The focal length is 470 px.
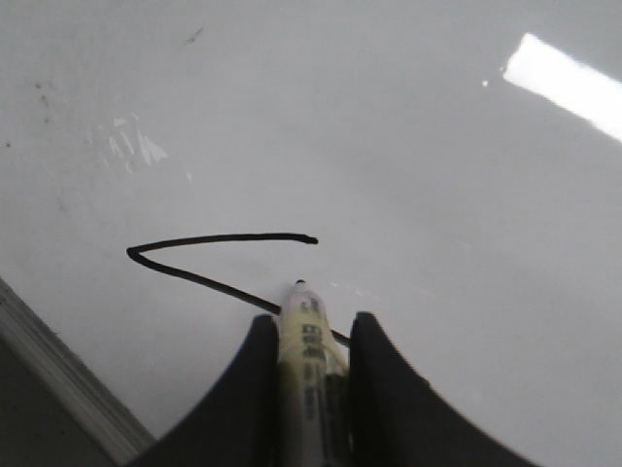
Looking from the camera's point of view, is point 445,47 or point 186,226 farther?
point 186,226

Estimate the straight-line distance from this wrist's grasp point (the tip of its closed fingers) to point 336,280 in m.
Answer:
0.08

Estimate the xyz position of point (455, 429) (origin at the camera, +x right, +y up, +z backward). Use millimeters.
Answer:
(20, -30, -70)

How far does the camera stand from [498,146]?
0.19 meters

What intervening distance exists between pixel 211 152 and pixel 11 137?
0.354 ft

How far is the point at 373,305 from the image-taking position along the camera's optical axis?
0.19 meters

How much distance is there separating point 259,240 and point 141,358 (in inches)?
2.99

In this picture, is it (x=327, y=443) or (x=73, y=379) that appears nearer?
(x=327, y=443)

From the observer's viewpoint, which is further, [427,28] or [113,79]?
[113,79]

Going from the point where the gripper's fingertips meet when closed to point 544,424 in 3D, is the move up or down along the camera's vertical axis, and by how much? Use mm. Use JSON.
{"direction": "down", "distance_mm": 42}

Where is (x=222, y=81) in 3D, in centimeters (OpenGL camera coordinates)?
(-4.2, 6.4, -21.5)

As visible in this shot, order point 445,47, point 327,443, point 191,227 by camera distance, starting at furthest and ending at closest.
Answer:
point 191,227 > point 445,47 > point 327,443

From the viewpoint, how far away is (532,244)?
0.592 ft

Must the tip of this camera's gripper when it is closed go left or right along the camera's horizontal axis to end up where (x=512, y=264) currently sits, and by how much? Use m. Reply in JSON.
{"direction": "right", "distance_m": 0.074}

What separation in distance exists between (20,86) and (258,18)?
4.98 inches

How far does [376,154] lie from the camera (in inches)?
7.74

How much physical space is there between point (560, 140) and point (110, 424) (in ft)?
0.72

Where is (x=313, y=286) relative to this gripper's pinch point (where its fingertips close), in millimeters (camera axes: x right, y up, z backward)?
(-1, 5, -82)

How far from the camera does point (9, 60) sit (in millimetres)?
243

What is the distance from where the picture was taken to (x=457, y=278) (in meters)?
0.19

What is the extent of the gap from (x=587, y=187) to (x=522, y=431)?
0.09 m

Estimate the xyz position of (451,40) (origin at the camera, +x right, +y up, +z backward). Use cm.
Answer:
(5.5, 7.3, -19.3)

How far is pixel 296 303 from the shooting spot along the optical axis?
19.1cm

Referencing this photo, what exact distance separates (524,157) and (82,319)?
0.20m

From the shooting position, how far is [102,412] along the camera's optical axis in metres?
0.21

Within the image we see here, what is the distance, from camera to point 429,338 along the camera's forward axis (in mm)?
186

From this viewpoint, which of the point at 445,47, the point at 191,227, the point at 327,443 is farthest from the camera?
the point at 191,227
